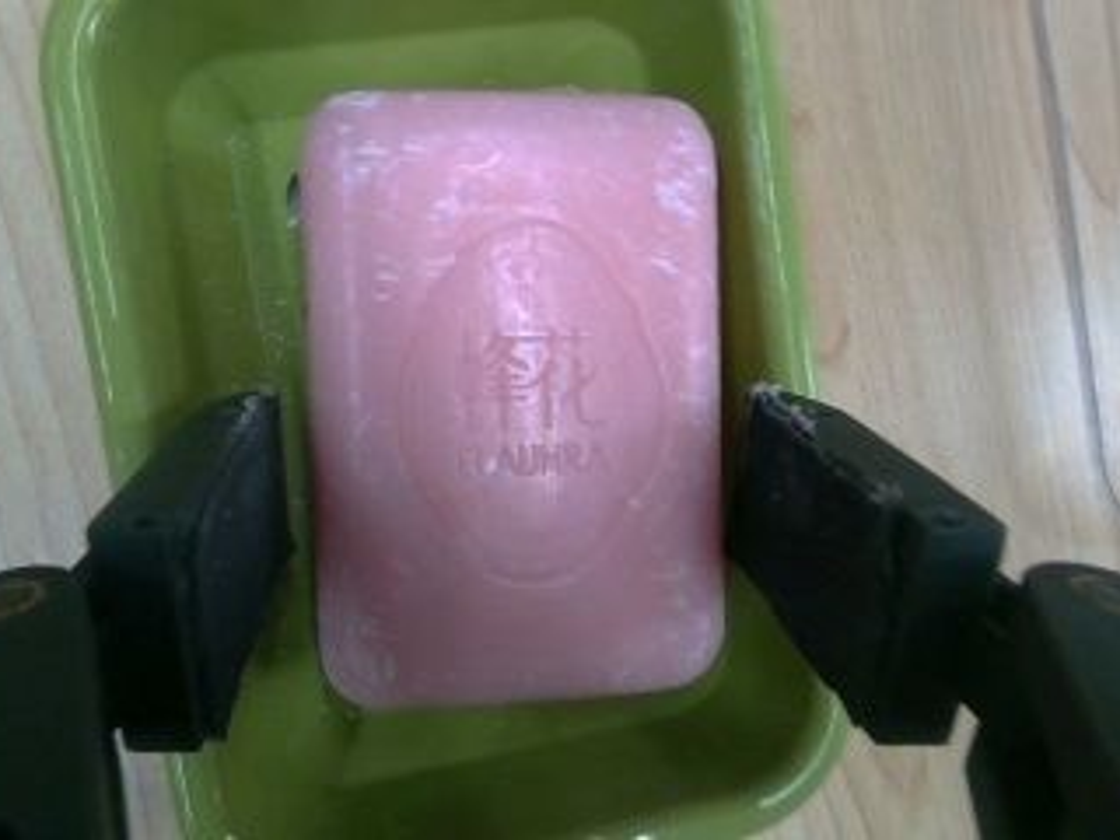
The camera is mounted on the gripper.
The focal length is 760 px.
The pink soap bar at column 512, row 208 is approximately 4.0cm in width.
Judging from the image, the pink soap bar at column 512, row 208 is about 5.8cm long.
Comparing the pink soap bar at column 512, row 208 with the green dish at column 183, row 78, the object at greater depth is the green dish.
